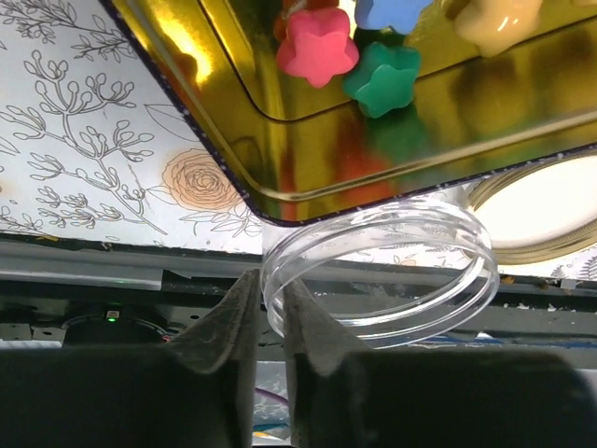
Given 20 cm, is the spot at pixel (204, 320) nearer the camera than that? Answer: yep
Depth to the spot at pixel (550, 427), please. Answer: 3.1 cm
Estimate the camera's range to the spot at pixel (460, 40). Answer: 12.2 cm
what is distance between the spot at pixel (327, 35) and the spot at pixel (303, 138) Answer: 3.3 cm
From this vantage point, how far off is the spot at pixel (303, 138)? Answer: 13.4 cm
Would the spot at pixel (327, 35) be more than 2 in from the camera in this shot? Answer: yep
